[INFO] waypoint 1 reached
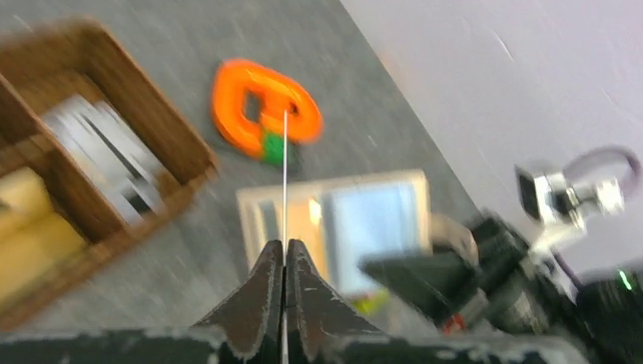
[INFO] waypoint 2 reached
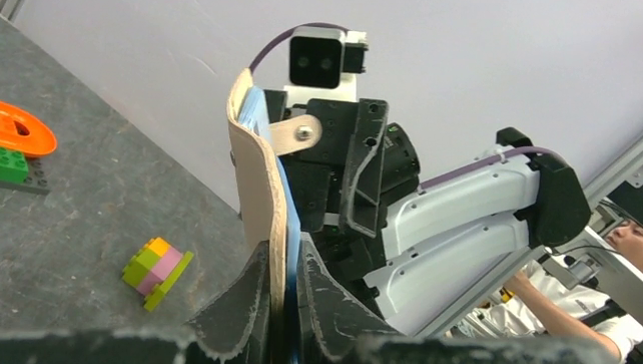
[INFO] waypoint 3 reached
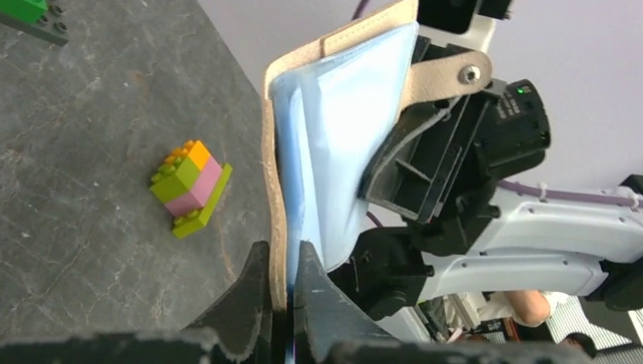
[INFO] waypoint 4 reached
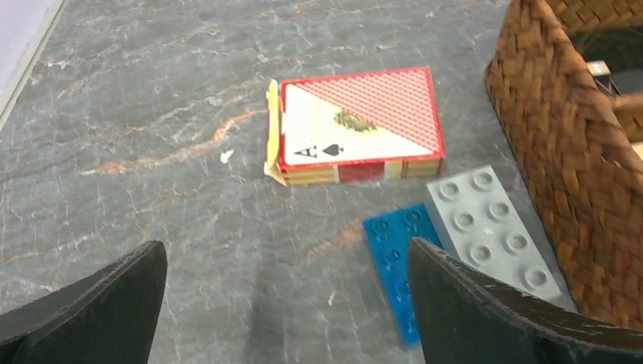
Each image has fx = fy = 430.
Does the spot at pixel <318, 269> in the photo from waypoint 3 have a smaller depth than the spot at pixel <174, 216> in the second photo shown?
yes
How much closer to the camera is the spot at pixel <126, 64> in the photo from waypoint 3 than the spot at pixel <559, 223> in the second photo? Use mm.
98 mm
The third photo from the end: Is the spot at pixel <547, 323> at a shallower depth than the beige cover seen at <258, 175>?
no
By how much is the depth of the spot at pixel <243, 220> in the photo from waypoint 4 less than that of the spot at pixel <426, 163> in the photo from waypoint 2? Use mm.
540 mm
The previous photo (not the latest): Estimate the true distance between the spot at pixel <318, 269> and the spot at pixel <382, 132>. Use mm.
95 mm
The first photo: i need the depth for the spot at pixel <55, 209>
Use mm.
358 mm
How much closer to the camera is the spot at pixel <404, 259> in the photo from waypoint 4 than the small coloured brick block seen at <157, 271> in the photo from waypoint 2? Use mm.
250 mm
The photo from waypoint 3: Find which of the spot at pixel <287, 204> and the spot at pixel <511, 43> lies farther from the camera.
the spot at pixel <511, 43>
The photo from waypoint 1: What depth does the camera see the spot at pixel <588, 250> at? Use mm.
678 mm
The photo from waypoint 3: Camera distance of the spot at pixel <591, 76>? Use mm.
658 mm
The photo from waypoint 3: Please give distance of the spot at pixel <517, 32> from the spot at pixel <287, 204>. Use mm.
631 mm
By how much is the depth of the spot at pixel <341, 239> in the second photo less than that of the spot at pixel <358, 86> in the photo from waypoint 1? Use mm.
300 mm
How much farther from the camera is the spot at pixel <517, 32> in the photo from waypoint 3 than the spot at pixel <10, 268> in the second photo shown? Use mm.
269 mm
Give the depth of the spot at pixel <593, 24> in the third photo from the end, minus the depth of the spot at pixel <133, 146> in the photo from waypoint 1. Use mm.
304 mm
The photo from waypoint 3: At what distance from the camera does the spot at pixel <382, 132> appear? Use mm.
192 mm
